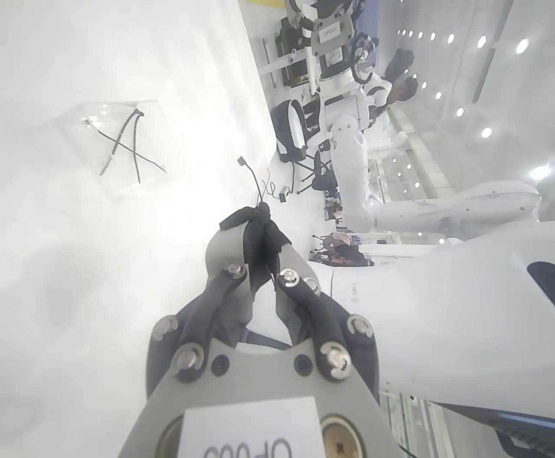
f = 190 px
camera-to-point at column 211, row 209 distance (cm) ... 38.9
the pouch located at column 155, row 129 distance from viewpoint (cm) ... 28.3
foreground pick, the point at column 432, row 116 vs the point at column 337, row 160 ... point at column 337, row 160
